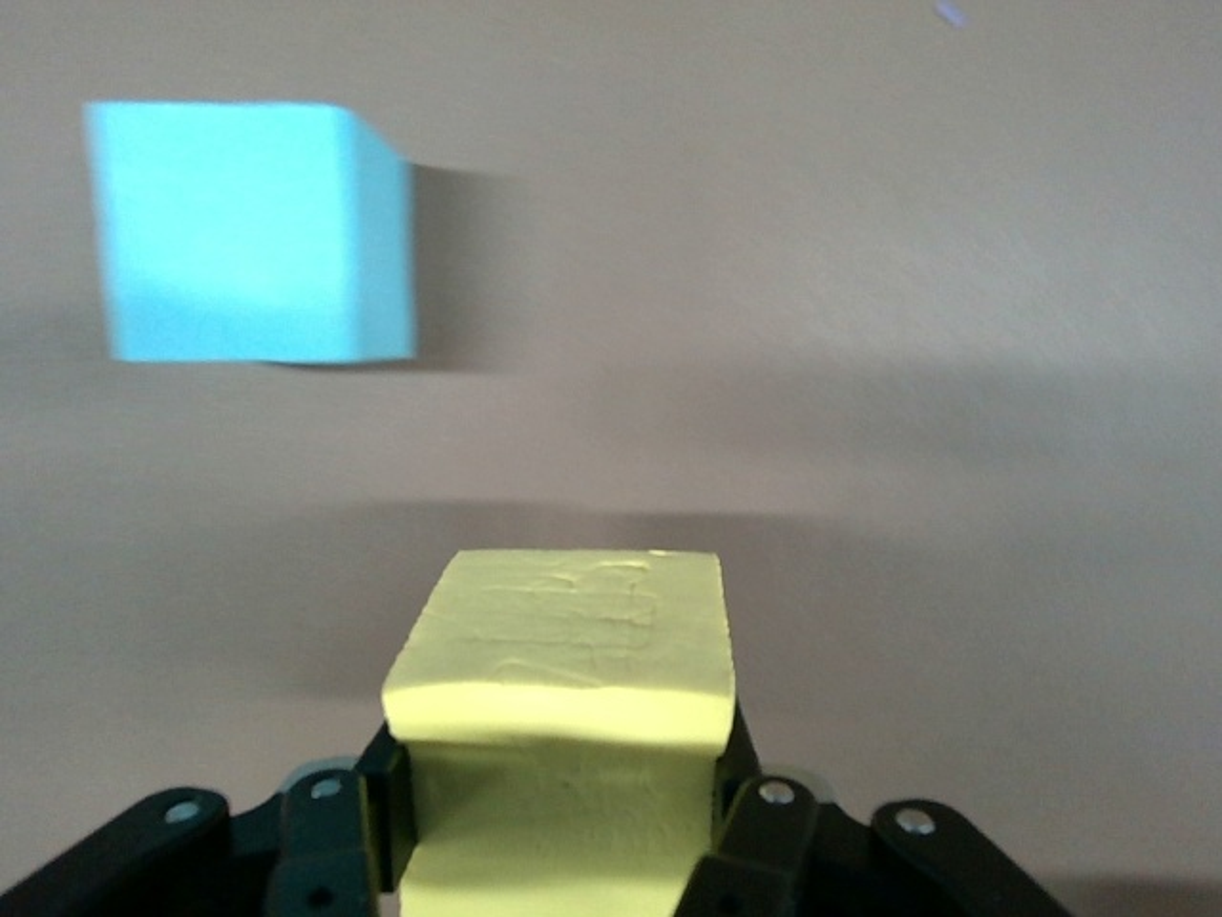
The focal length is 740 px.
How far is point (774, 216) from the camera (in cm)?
23.9
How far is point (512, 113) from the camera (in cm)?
23.1
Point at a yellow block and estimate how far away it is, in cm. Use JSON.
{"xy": [558, 696], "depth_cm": 12.5}
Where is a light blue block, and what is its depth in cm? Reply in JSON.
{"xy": [256, 218], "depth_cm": 17.8}
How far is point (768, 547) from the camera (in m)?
0.259
